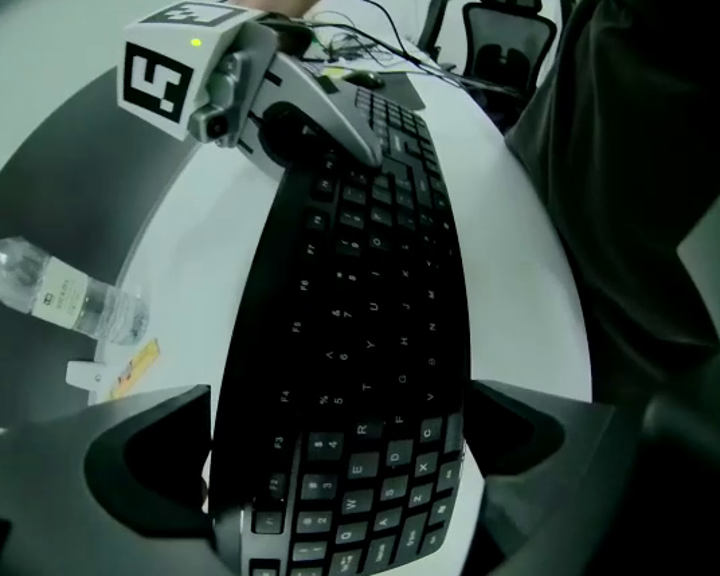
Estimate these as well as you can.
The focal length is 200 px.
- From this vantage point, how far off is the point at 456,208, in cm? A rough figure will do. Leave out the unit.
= 19
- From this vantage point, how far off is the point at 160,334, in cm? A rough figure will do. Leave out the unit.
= 17
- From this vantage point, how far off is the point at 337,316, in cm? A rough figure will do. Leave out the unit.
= 9
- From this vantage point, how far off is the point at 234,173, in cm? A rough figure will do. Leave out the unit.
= 26
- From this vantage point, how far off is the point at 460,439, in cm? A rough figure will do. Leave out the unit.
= 8
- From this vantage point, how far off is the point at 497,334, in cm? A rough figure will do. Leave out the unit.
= 14
